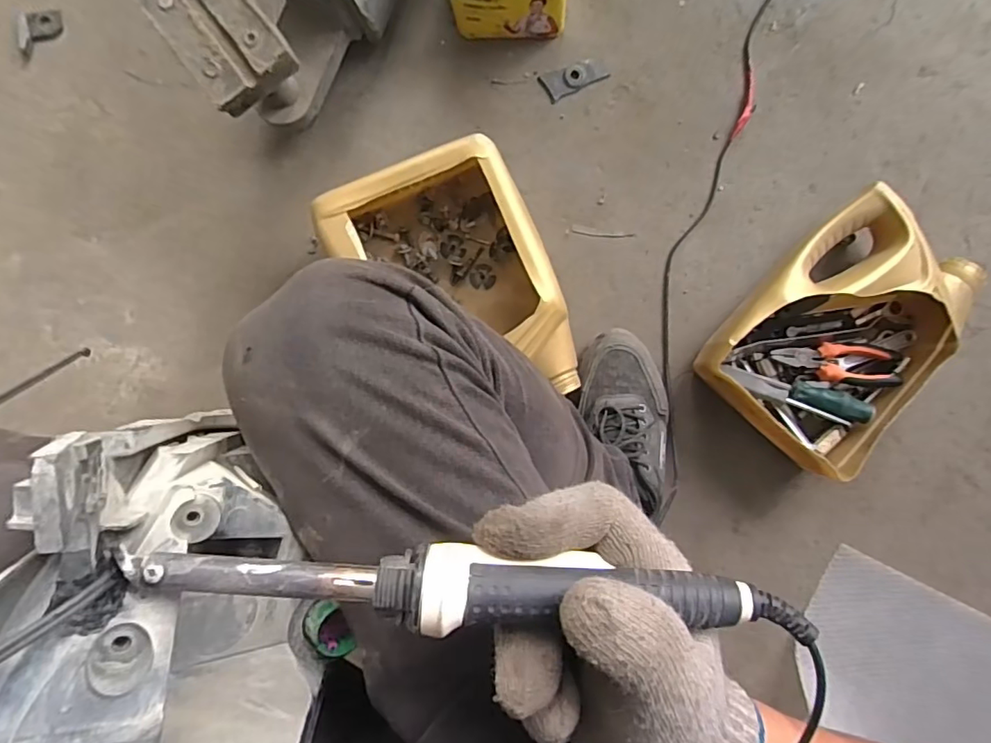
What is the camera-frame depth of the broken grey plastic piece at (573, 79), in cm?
65.9
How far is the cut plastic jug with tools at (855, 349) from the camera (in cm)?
64.3
